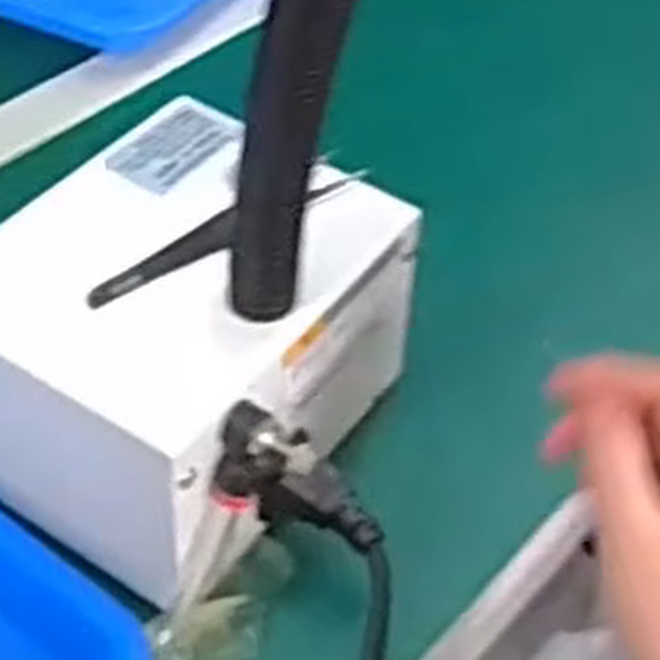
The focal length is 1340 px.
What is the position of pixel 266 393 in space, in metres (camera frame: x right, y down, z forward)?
(-0.023, 0.022, 0.493)

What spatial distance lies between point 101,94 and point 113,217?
249 mm

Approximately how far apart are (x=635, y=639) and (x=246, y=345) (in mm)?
167

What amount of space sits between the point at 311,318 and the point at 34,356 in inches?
3.97

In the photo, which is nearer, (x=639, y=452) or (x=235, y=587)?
(x=639, y=452)

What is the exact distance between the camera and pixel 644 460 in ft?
1.48

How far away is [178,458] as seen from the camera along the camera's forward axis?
1.524ft

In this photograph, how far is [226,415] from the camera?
0.48 metres

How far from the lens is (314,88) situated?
0.44m

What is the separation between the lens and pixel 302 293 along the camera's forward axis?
0.51 metres

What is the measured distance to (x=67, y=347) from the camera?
48.6cm

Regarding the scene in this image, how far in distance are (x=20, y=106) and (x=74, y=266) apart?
10.67 inches

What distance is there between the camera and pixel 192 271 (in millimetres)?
511

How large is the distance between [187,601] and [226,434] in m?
0.07

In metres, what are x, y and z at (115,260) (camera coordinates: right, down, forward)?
(-0.081, -0.027, 0.513)

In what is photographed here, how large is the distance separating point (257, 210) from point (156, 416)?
0.259ft

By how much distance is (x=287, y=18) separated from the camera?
1.366ft

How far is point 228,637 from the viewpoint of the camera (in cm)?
52.7

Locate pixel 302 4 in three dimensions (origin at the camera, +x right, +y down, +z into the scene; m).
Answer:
(-0.009, -0.101, 0.411)
